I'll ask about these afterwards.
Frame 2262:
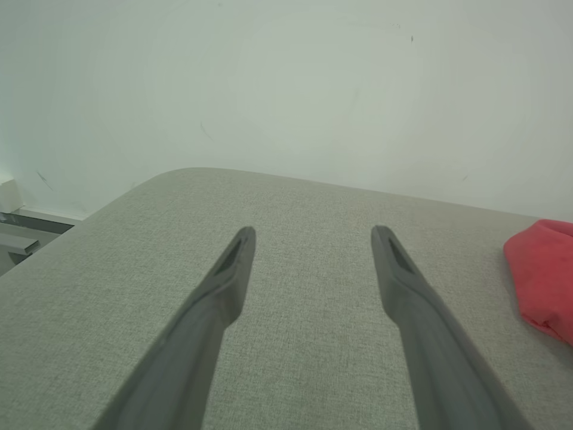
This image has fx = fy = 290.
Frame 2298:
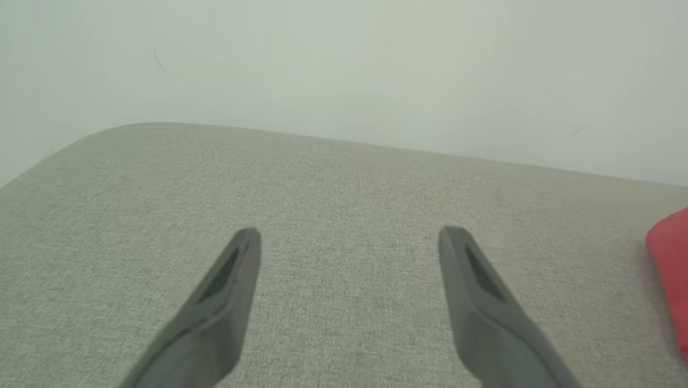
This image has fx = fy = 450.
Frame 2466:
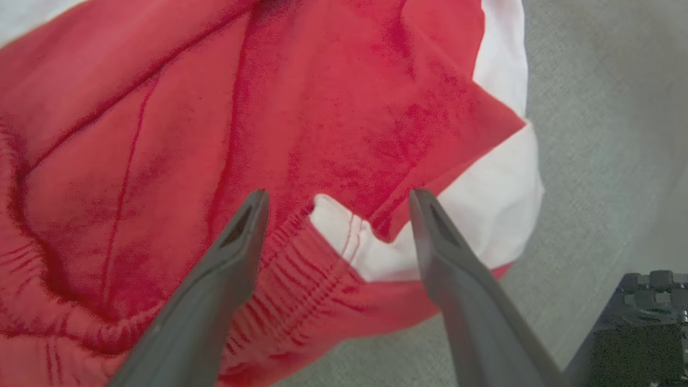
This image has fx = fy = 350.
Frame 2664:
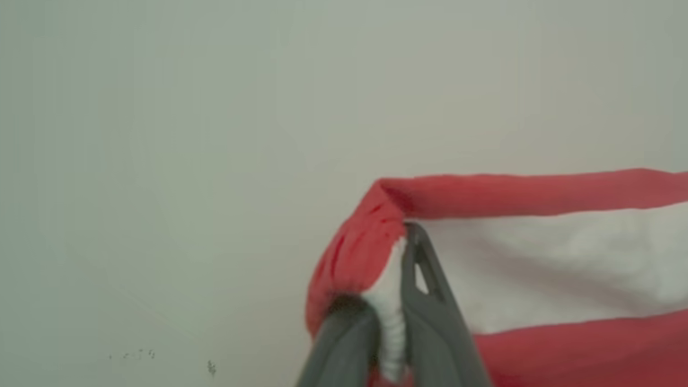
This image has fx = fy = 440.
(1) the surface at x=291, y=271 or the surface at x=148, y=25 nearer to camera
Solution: the surface at x=148, y=25
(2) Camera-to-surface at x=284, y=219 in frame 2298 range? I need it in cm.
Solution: 32.2 centimeters
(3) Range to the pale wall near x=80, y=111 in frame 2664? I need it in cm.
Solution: 21.2 centimeters
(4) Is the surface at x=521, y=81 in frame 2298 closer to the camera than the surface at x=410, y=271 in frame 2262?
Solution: no
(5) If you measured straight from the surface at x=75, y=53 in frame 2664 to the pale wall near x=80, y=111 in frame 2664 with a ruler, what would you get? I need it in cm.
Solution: 2.5 centimeters
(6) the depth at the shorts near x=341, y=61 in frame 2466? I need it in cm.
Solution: 15.9 centimeters
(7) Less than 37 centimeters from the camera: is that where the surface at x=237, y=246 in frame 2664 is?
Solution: yes
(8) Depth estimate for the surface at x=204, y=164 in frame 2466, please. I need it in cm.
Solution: 13.1 centimeters
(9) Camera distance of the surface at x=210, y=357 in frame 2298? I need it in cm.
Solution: 7.8 centimeters
